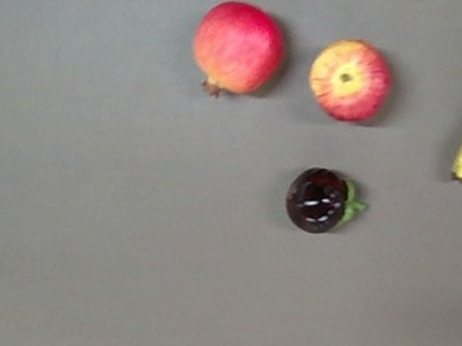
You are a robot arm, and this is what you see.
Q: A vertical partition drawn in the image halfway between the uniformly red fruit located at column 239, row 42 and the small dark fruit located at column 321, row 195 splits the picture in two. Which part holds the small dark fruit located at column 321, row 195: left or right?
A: right
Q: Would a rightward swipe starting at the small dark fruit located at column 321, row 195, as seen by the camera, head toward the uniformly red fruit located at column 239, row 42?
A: no
